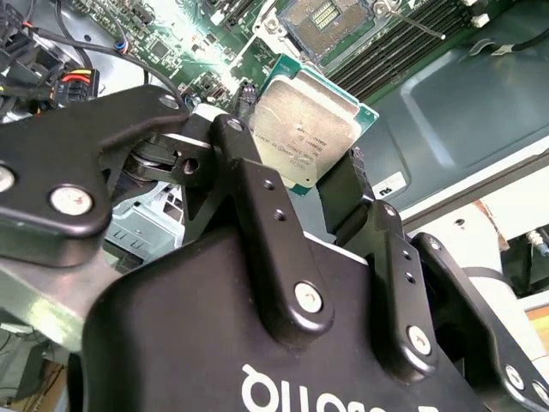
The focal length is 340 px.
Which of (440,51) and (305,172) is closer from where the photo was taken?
(305,172)

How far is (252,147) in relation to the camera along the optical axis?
0.11 metres

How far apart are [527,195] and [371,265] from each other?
438 mm

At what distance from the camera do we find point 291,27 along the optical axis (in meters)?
0.27

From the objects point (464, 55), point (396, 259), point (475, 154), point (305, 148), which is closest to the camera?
point (396, 259)

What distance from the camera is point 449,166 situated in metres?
0.22

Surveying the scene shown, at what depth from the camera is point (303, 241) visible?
0.08 metres

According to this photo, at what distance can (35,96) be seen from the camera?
23.3 cm

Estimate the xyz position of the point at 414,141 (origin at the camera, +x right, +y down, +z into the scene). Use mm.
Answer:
(107, -48, 255)

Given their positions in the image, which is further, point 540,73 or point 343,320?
point 540,73

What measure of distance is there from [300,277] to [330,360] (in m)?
0.02

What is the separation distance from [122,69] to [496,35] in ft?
1.04

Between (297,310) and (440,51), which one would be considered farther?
(440,51)

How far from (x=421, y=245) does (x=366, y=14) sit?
21.9 centimetres

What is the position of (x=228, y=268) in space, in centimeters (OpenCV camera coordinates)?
(-0.9, 1.4, 7.3)

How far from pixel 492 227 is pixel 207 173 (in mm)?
433

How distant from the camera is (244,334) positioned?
6.3cm

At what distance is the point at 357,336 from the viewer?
0.253 feet

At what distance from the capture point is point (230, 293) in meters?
0.07

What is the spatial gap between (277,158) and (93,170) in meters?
0.09

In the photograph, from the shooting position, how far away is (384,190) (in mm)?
247

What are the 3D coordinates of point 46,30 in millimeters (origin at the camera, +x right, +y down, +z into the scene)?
(-178, -137, 265)

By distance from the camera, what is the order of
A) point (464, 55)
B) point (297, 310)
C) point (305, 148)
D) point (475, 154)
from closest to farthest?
1. point (297, 310)
2. point (305, 148)
3. point (475, 154)
4. point (464, 55)
